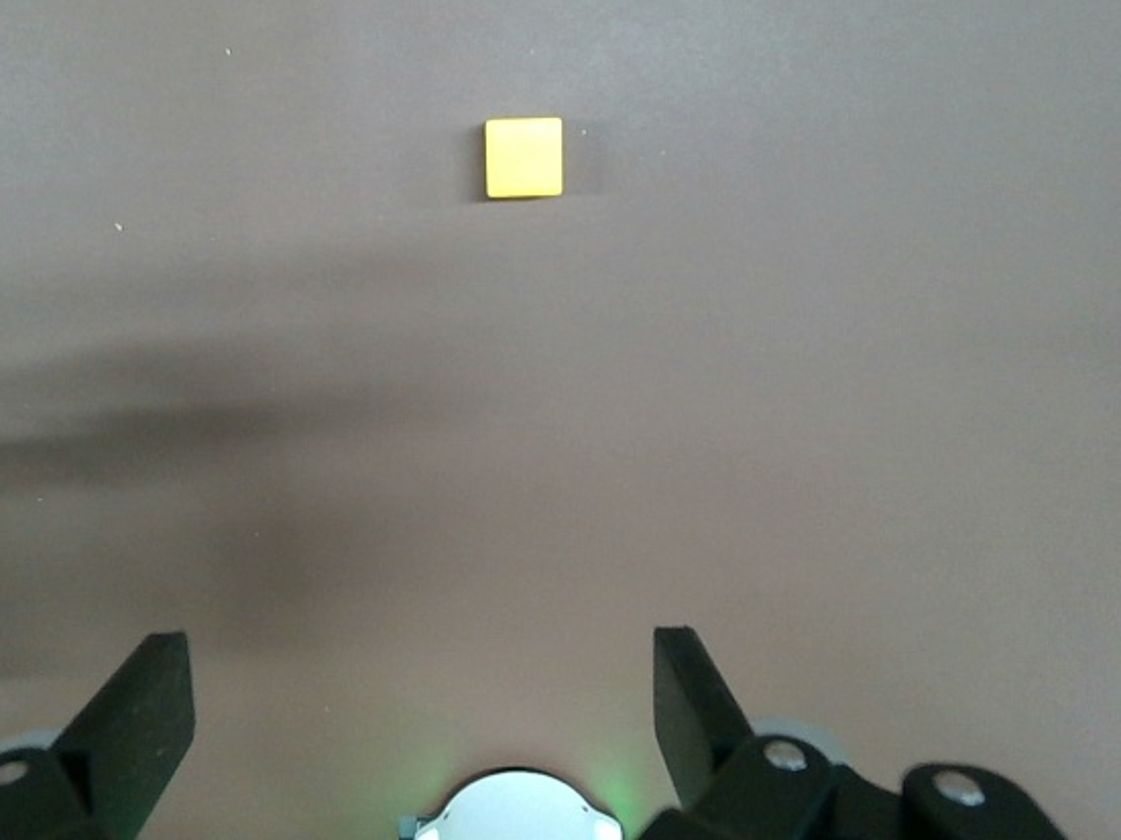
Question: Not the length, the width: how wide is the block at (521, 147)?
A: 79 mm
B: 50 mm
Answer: B

